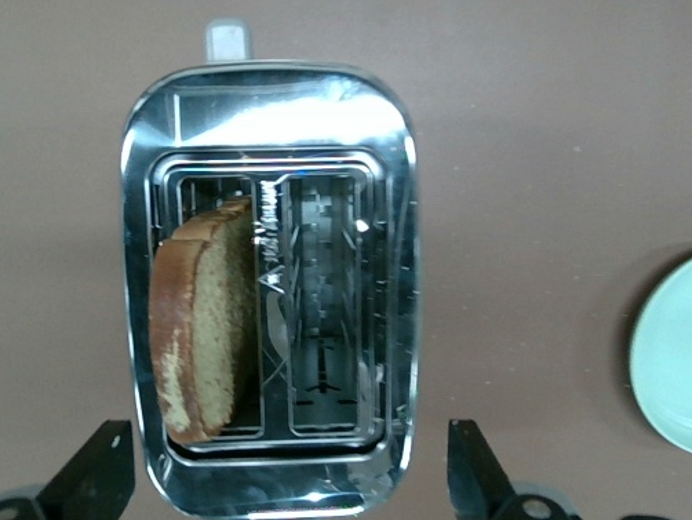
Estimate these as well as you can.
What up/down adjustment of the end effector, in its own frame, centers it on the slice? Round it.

Up 3 cm

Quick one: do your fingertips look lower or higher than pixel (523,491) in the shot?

Higher

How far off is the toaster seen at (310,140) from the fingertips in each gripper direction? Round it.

Right 0 cm / up 10 cm / forward 11 cm

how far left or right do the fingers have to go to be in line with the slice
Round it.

Left 5 cm

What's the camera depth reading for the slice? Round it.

24 cm

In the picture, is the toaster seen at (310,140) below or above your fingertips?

Above

